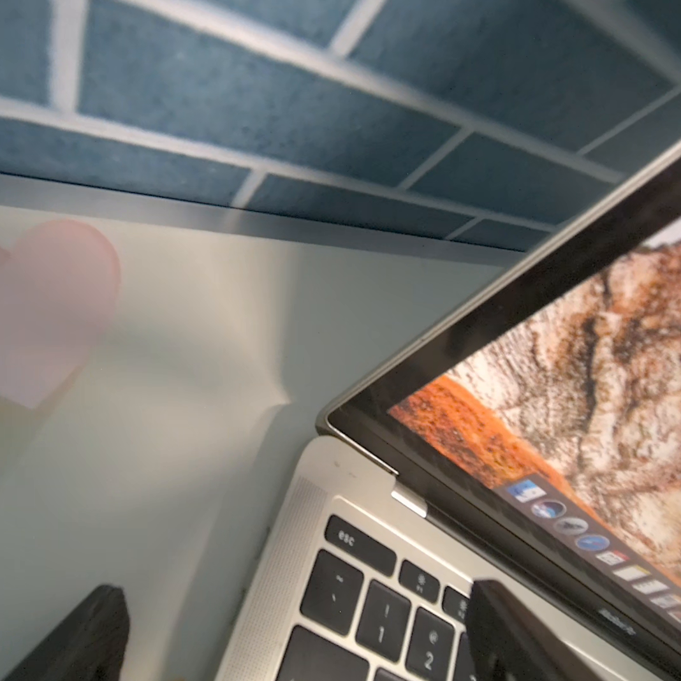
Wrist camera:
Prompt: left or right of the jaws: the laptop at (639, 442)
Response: Right

